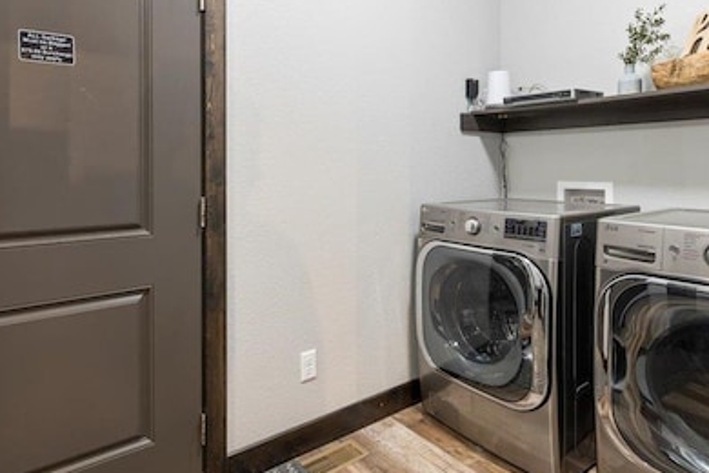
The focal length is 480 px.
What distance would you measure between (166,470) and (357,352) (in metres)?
0.84

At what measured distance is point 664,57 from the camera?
2023mm

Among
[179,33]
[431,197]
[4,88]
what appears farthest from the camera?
[431,197]

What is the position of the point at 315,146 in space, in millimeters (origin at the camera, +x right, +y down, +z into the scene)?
(-159, -380, 1953)

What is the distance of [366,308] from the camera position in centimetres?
223

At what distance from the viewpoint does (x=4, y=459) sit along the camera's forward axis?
1468mm

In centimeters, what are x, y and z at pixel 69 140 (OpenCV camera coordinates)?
(-85, -30, 144)

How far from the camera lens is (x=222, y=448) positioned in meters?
1.85

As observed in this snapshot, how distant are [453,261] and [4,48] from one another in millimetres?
1743

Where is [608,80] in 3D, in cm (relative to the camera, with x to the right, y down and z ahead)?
(123, -76, 223)

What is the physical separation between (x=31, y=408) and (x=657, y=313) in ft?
6.10

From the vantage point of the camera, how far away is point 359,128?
6.85 ft

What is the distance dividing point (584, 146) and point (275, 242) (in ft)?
5.31

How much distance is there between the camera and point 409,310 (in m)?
2.41

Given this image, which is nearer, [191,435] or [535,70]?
[191,435]

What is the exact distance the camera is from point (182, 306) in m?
1.71

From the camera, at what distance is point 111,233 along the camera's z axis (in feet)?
5.10

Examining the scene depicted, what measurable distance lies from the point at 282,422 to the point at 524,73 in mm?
2112

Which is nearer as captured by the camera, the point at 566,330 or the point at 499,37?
the point at 566,330

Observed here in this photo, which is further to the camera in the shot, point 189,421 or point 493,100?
point 493,100

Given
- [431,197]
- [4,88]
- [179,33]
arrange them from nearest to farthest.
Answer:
1. [4,88]
2. [179,33]
3. [431,197]

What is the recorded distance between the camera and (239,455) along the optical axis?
1900 mm

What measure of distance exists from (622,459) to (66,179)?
191 cm
